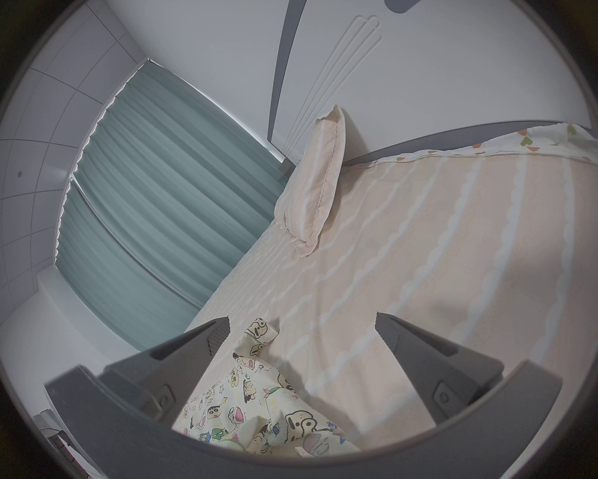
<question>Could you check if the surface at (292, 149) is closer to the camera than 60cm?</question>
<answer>Nope</answer>
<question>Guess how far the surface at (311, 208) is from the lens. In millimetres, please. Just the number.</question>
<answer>453</answer>
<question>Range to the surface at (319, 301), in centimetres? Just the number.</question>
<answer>27.1</answer>
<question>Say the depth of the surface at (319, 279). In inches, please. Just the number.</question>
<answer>12.3</answer>
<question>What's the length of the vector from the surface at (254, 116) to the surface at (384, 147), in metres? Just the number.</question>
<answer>0.955</answer>
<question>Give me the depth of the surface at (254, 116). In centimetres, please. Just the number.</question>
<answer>92.7</answer>
